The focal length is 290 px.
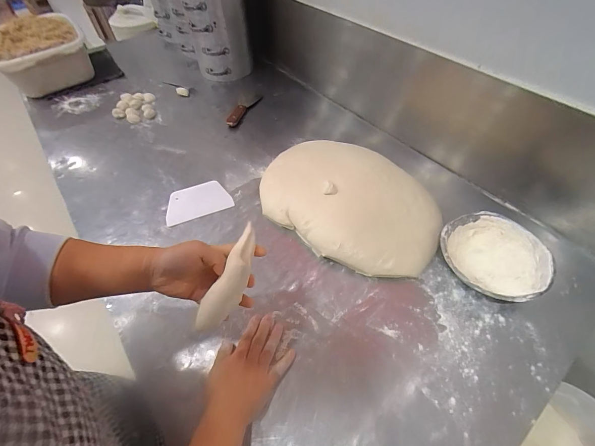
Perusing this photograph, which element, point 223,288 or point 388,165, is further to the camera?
point 388,165

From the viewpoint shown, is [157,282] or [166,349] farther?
[166,349]

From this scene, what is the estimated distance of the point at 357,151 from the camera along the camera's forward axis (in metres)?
0.746

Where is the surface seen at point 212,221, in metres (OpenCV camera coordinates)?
(-0.189, -0.004, 0.643)

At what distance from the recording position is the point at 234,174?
73.1 cm

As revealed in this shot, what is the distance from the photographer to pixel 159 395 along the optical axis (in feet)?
1.480

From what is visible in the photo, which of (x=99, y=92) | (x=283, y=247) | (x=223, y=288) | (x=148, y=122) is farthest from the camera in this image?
(x=99, y=92)

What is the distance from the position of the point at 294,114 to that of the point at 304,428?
80.4 centimetres

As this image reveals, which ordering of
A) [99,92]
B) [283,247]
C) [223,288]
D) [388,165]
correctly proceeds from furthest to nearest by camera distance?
[99,92]
[388,165]
[283,247]
[223,288]

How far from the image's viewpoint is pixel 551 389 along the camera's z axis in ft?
1.437

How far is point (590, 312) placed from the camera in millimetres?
532

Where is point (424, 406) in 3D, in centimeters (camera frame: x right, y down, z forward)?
(18.5, 26.9, 42.7)

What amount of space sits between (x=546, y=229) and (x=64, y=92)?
1464 mm

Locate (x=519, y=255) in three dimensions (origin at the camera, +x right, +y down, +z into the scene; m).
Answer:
(0.402, 0.058, 0.529)

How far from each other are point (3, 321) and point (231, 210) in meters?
0.458

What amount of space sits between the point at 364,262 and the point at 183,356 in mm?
348

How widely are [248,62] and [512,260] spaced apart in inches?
38.16

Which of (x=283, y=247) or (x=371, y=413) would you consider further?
(x=283, y=247)

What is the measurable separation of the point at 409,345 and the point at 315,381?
0.541 ft

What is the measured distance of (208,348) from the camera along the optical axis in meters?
0.481

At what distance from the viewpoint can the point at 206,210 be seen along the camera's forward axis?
65.5cm

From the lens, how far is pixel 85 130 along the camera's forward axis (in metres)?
0.876

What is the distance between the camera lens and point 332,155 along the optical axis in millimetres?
720
